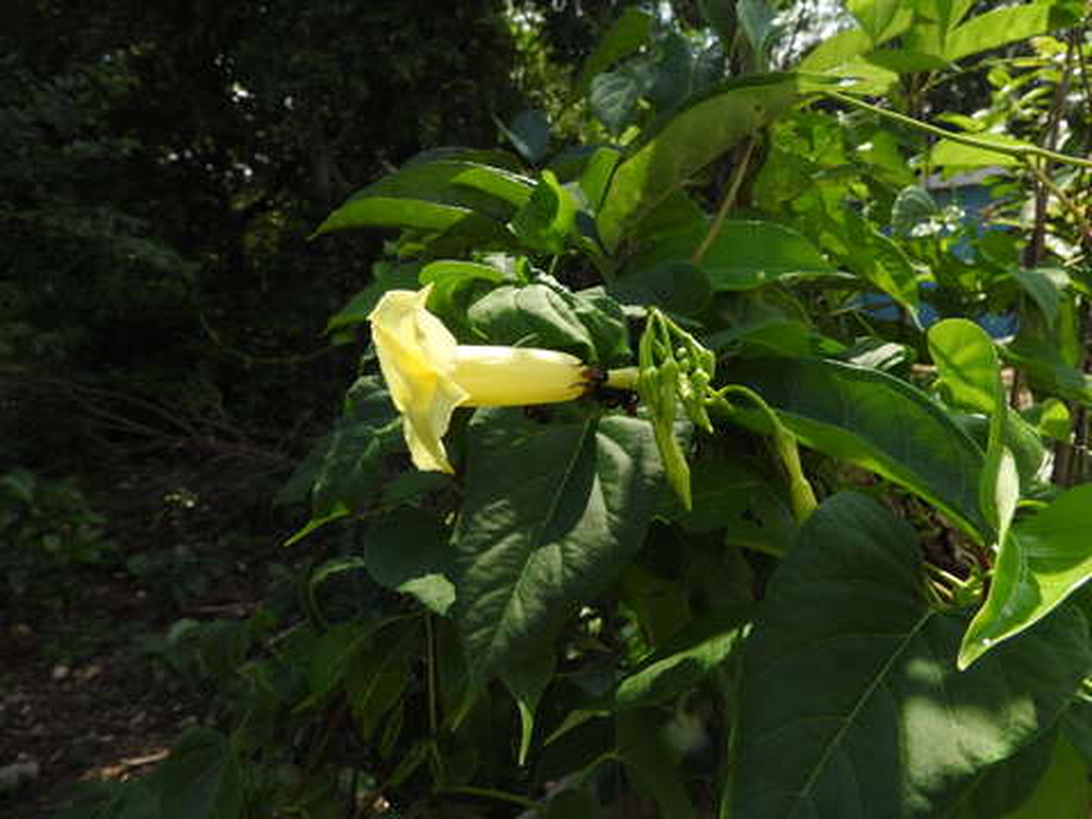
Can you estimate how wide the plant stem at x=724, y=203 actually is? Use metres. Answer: 0.003
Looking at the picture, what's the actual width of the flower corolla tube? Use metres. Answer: 0.044
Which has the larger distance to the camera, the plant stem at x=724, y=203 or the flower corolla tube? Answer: plant stem
